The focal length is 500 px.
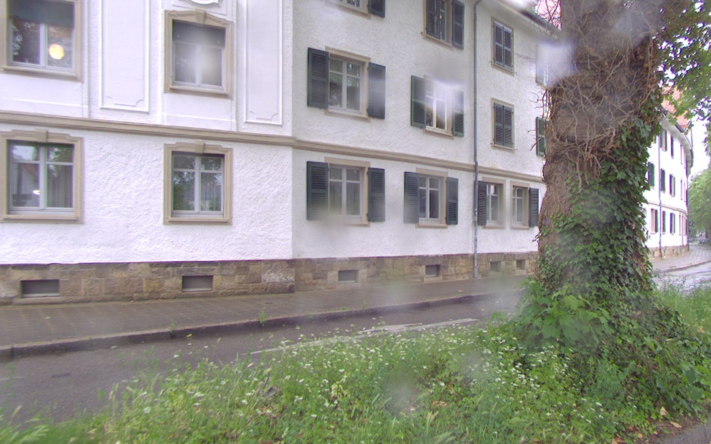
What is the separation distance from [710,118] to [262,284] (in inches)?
725

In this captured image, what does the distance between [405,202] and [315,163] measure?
3.29 m

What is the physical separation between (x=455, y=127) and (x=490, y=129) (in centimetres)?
215

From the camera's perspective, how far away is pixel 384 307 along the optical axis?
11.0m

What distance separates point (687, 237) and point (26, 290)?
159 feet

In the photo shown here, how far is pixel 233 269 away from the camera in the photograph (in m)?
12.3

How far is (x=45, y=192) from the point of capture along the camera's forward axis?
37.0ft

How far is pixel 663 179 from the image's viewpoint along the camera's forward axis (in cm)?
3423

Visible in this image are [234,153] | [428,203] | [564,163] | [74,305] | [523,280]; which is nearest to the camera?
[523,280]

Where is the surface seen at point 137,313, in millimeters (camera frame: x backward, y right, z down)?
(-9747, -4100, 1684)

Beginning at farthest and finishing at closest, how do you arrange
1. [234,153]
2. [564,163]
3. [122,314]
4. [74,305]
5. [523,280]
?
[234,153] > [74,305] > [122,314] > [564,163] > [523,280]

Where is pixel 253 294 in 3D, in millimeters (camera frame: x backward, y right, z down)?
(-12457, -2492, 1710)

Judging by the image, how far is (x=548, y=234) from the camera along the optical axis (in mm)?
4867

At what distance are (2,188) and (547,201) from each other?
10.9 metres

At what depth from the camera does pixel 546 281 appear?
4.80m

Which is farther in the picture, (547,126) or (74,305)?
(74,305)

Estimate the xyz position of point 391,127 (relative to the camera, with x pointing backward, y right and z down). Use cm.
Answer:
(-1515, 111, -273)

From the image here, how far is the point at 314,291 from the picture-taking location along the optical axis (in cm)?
1314

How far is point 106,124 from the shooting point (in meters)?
11.5

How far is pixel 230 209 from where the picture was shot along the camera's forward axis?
12399mm

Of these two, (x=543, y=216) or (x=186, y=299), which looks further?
(x=186, y=299)

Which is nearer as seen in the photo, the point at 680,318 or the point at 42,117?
the point at 680,318

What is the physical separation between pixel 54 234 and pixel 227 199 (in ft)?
12.0
